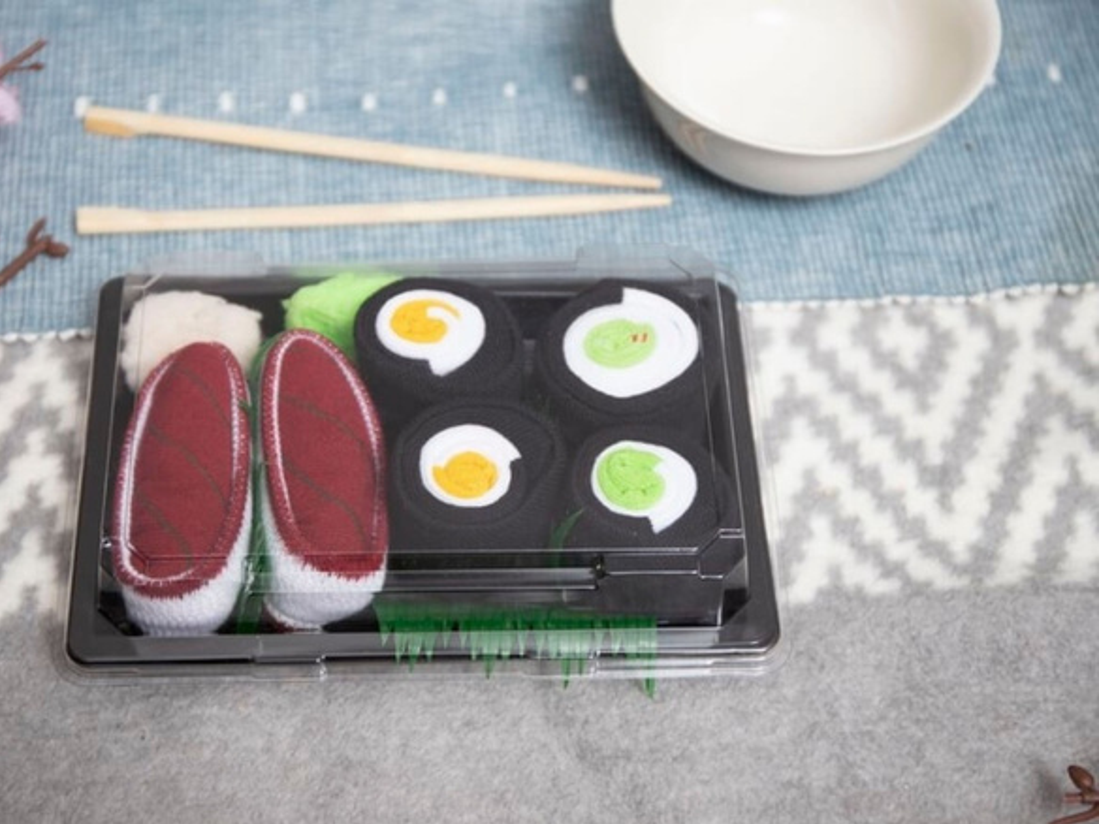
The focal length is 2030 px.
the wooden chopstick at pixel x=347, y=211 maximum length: 8.6 inches
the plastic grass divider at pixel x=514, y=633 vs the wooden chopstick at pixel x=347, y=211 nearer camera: the plastic grass divider
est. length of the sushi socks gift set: 8.1 inches
